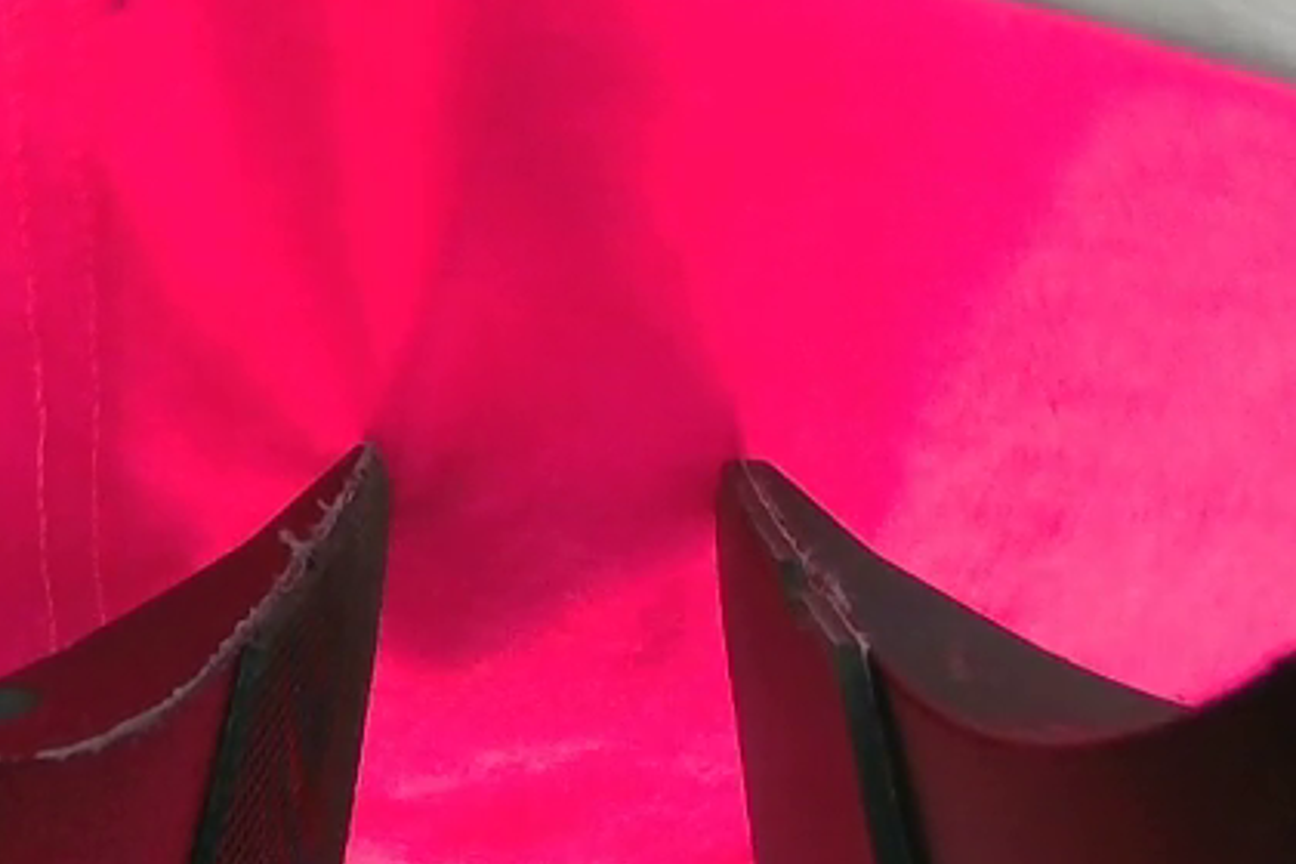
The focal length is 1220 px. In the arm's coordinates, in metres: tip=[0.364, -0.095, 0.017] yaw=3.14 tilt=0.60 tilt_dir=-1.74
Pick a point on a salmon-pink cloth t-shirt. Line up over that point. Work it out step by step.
Salmon-pink cloth t-shirt: pixel (232, 121)
Where the gripper would land: (559, 475)
Gap right in the image ≈ -0.036 m
Gap up in the image ≈ 0.044 m
Image right, in the arm's axes = (cos(yaw), sin(yaw)) = (cos(3.14), sin(3.14)) = (-1.000, 0.002)
Image up, in the arm's axes = (-sin(yaw), cos(yaw)) = (-0.002, -1.000)
Move = gap right × image right + gap up × image up = -0.036 × (-1.000, 0.002) + 0.044 × (-0.002, -1.000) = (0.036, -0.044) m
Target = tip + move = (0.364, -0.095) + (0.036, -0.044) = (0.400, -0.139) m
Distance to move = √(0.036² + (-0.044)²) = 0.057 m
Lined up to begin with (within 0.02 m)? 0.057 ≥ 0.02, so no
